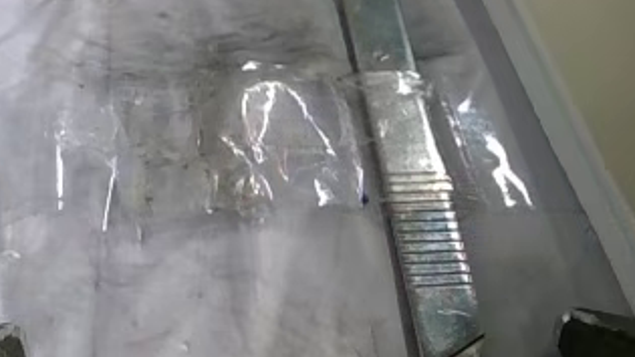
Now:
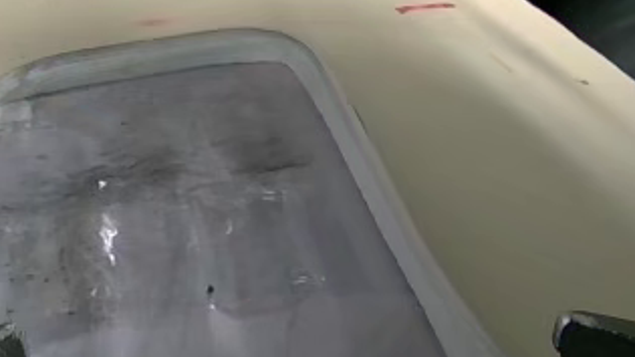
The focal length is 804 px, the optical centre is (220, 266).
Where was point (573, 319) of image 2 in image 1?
on the gripper
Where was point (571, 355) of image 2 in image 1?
on the gripper
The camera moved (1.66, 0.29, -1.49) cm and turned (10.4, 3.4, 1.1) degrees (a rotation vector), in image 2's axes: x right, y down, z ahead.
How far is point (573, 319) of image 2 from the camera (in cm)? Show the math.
Match in image 1: it moves with the camera, so can't triangulate
Estimated depth ~ 9.5 cm
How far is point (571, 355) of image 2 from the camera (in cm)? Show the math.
Match in image 1: it moves with the camera, so can't triangulate
Estimated depth ~ 9.4 cm
